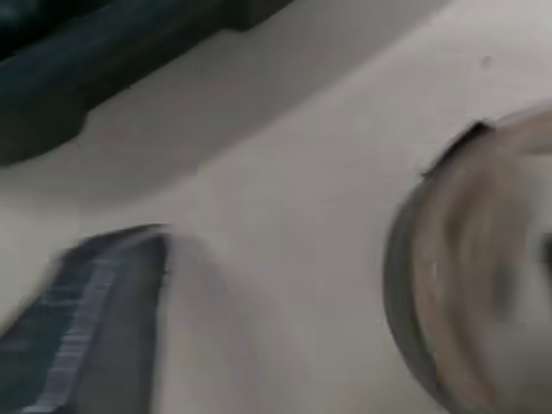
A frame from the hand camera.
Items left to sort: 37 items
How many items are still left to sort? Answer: There are 37 items left to sort.
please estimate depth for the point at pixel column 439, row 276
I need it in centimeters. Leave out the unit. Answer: 10.5
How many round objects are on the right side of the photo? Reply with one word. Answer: One
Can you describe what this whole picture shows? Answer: A blurry close view looks onto a pale, plain surface. A round object with a brownish face and a dark rim is cut off by the right edge, and a dark shape fills the top left corner. A dark grey, pointed piece with a lighter stripe comes in from the bottom left.
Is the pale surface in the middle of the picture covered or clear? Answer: Mostly clear
